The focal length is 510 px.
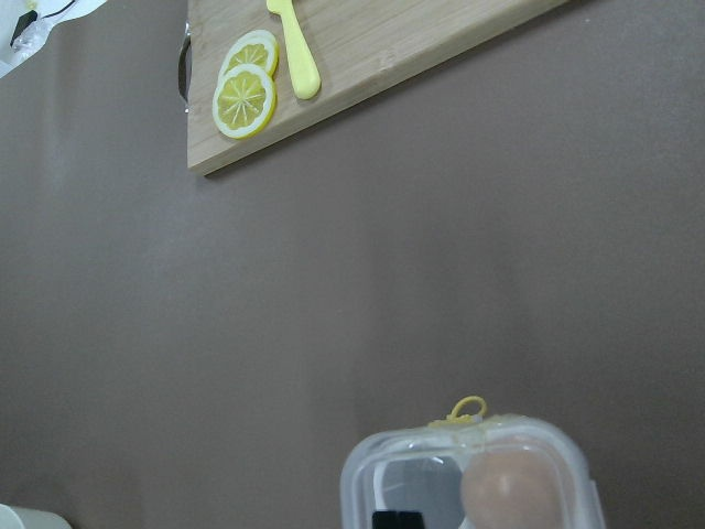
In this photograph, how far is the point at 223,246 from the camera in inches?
15.68

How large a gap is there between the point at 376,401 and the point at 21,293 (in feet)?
1.398

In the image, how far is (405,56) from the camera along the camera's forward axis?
13.37 inches

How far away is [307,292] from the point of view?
0.345m

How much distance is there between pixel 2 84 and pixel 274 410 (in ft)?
2.221

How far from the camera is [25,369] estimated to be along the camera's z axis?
482 mm

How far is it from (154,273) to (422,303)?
9.65 inches

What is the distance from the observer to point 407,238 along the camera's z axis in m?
0.319

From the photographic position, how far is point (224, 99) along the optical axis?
0.402 metres

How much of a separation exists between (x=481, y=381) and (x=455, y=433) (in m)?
0.043

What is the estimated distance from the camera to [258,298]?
1.198 ft

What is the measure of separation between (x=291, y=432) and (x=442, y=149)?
20.3 cm

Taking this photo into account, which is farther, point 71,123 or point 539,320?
point 71,123

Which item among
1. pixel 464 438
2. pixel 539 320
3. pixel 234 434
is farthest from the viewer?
pixel 234 434

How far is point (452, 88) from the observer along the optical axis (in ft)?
1.097

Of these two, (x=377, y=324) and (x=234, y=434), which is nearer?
(x=377, y=324)

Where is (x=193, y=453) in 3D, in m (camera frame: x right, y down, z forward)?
(-0.111, 0.132, 0.353)

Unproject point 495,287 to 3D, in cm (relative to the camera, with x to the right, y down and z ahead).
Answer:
(7.8, 1.3, 28.3)

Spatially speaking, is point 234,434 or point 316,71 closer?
point 234,434

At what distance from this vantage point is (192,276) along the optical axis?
405 millimetres

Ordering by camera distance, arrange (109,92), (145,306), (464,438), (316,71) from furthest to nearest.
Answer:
(109,92) → (145,306) → (316,71) → (464,438)

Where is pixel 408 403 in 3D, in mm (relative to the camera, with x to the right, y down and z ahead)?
(31, 80, 288)
